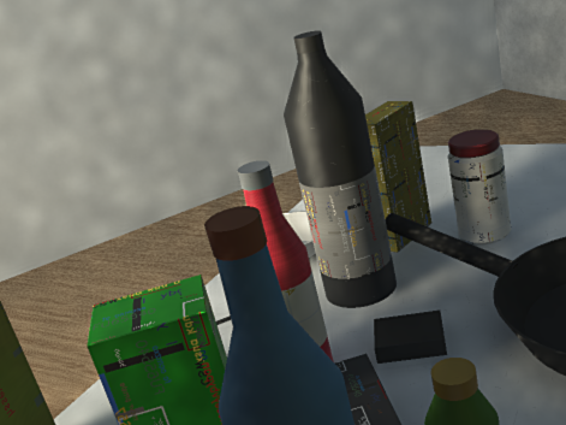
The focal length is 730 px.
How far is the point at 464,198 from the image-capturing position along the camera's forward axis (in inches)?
35.39

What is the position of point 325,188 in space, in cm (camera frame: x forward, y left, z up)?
(79.7, -4.6, 2.6)

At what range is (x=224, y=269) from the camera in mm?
388

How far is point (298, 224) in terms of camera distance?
3.456 ft

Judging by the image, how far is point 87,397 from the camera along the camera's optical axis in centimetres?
81.3

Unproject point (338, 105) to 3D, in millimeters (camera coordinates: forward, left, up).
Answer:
(765, -58, 111)

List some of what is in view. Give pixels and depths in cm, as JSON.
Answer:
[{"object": "box", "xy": [399, 165], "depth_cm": 93.3}, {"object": "bottle", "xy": [338, 179], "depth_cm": 79.0}]

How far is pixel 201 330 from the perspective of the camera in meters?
0.59

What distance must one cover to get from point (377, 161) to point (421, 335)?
9.95 inches

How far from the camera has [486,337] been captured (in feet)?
2.44

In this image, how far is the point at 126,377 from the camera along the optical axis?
0.59m

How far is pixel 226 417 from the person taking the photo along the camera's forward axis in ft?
1.36
